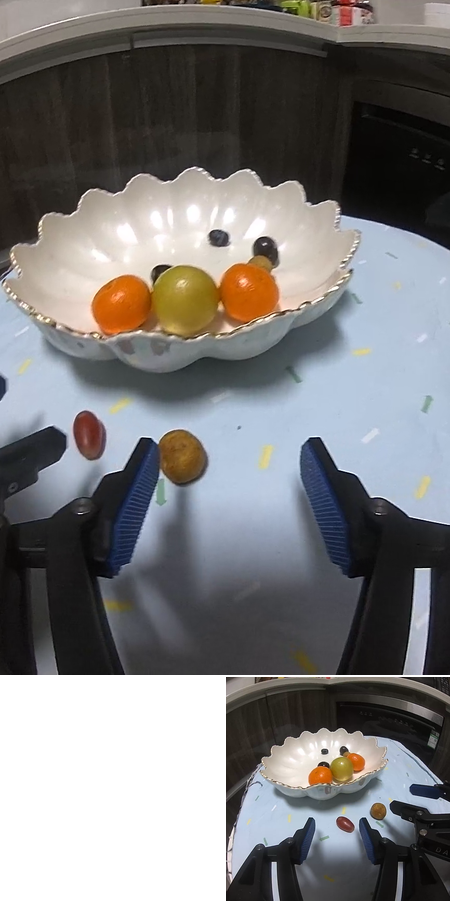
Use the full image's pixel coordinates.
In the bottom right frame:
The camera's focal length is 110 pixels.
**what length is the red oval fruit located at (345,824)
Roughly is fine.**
3 cm

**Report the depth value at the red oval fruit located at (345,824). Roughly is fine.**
15 cm

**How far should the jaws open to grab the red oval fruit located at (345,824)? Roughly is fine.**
2 cm

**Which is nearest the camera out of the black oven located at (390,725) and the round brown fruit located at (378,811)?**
The round brown fruit

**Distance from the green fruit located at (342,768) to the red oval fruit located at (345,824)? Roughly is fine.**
10 cm

